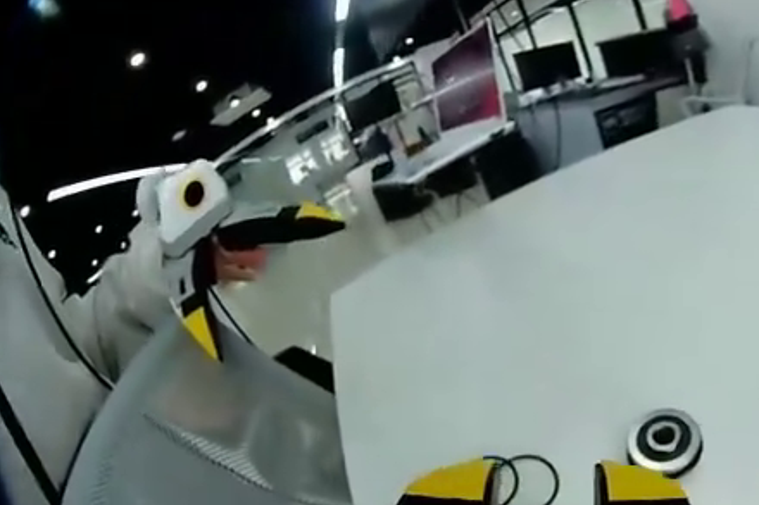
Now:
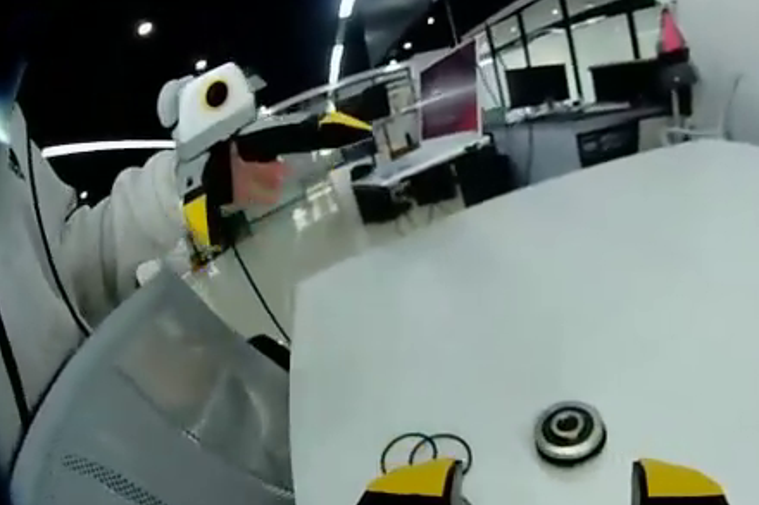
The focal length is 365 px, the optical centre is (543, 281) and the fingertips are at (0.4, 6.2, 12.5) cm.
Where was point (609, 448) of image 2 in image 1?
[703, 459]
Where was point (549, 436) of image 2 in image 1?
[645, 451]
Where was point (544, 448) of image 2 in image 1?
[640, 465]
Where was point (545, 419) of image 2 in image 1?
[639, 431]
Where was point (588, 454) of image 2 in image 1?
[685, 467]
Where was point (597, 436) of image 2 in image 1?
[695, 447]
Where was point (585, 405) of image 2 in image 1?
[678, 413]
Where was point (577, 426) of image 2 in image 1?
[674, 437]
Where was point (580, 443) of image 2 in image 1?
[678, 456]
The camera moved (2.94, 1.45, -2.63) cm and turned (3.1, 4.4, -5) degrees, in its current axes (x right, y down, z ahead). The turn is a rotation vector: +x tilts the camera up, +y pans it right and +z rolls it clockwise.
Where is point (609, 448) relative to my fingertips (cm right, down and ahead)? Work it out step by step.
Same point in image 1: (703, 459)
Lens distortion: too large to triangulate
Depth ~ 20.6 cm
Right of the camera ~ 4.1 cm
Down from the camera ~ 10.3 cm
Offset = (right, down, depth) - fingertips = (4.1, 10.3, 20.6) - (0.4, 6.2, 12.5) = (3.7, 4.1, 8.1) cm
Between the fingers? no
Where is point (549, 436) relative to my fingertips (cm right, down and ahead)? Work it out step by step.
Same point in image 1: (645, 451)
Lens distortion: too large to triangulate
Depth ~ 20.1 cm
Right of the camera ~ 0.4 cm
Down from the camera ~ 9.1 cm
Offset = (right, down, depth) - fingertips = (0.4, 9.1, 20.1) - (0.4, 6.2, 12.5) = (0.0, 2.9, 7.6) cm
Between the fingers? no
